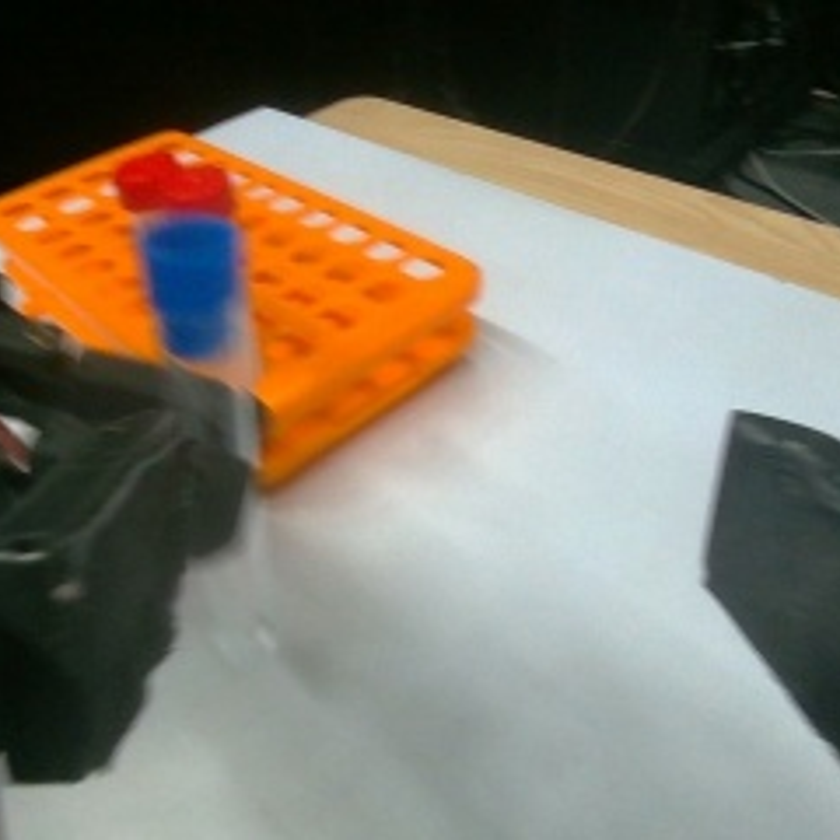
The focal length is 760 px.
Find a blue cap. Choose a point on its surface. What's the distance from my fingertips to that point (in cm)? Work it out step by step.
Where the fingertips would meet: at (433, 463), depth ~ 11.2 cm
Blue cap: at (190, 243), depth ~ 11.5 cm
Forward = object depth - fingertip depth = 11.5 - 11.2 = 0.3 cm
Right of the fingertips ~ -3.6 cm
Down from the fingertips ~ -3.3 cm
Straight-line distance = sqrt(forward**2 + right**2 + down**2) = sqrt(0.3**2 + (-3.6)**2 + (-3.3)**2) = 4.9 cm
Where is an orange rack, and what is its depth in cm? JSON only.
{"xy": [362, 288], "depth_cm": 29.6}
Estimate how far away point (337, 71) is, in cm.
147.7
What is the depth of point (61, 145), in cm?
109.6
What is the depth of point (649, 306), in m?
0.346
